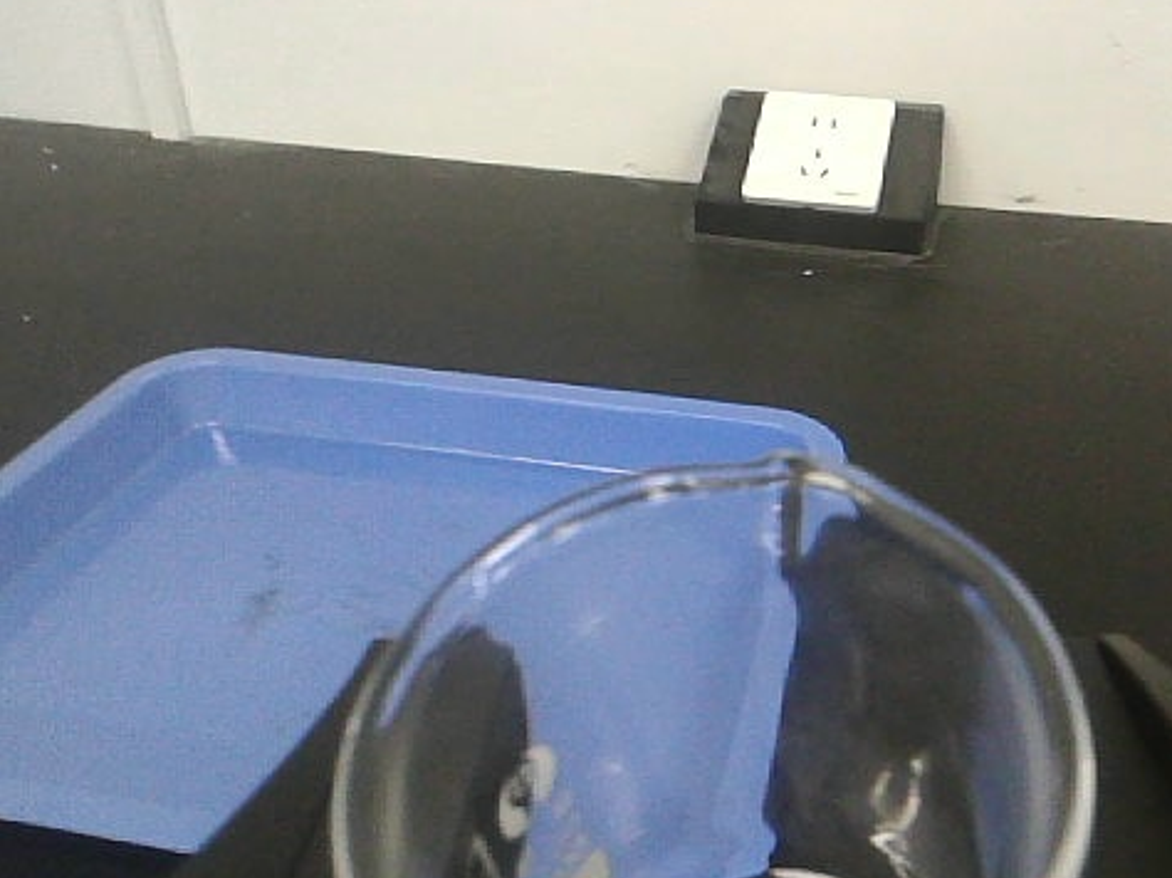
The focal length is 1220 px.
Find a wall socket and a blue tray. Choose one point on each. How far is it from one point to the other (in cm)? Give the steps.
Wall socket: pixel (817, 157), depth ≈ 77.6 cm
Blue tray: pixel (186, 565), depth ≈ 48.8 cm
Gap across the image ≈ 34.7 cm
Depth gap = 77.6 − 48.8 = 28.8 cm
Total distance = √(gap across the image² + depth gap²) = √(34.7² + 28.8²) = 45.1 cm
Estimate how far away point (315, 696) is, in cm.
42.4
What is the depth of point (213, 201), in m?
0.821
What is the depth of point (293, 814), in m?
0.089
